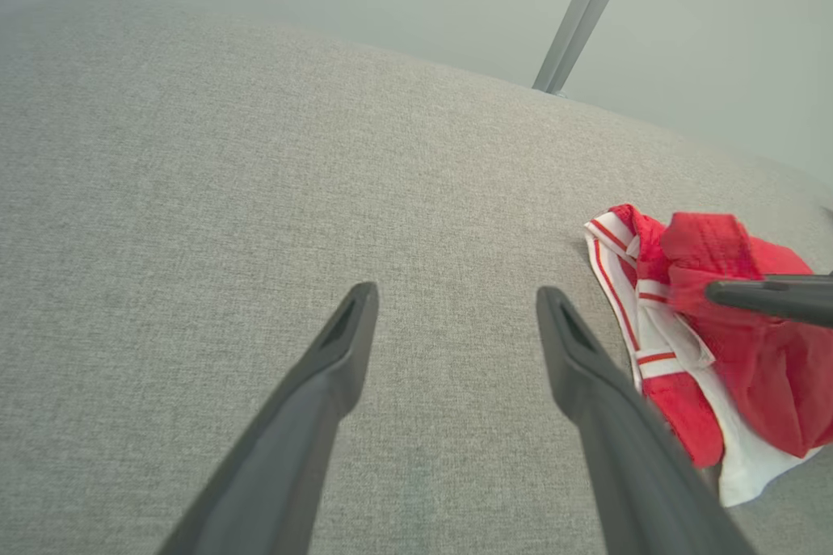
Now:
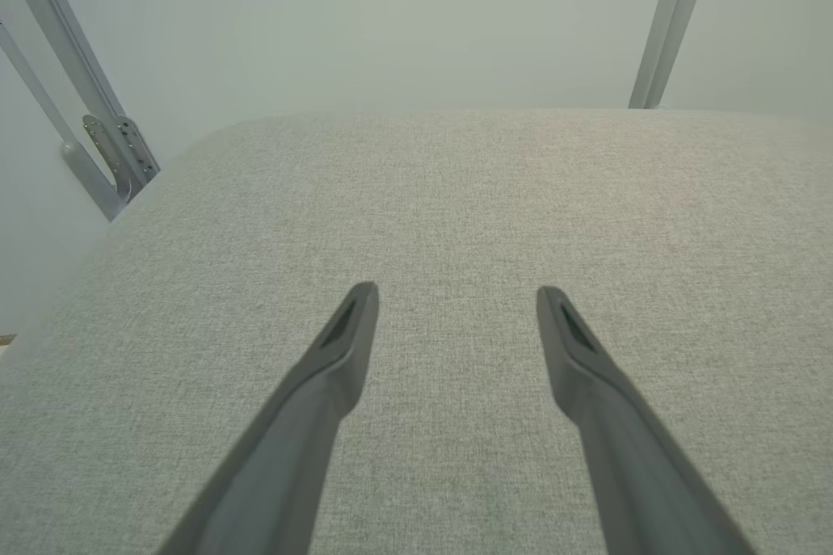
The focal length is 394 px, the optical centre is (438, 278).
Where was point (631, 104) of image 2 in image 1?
[535, 85]
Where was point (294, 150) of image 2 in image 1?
[145, 44]
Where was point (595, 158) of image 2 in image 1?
[479, 129]
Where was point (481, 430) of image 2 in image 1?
hidden
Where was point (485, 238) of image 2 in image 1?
[349, 189]
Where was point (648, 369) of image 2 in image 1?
[476, 339]
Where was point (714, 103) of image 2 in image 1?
[606, 102]
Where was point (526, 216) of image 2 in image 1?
[397, 173]
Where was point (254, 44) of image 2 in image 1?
out of view
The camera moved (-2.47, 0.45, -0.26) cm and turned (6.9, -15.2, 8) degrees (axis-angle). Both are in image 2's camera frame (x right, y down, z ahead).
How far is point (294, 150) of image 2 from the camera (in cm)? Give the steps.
Same point in image 1: (145, 44)
Lens distortion: too large to triangulate
Depth by eye: about 34.9 cm
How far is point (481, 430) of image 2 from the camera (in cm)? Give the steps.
Same point in image 1: hidden, so can't triangulate
Depth by eye: about 17.7 cm
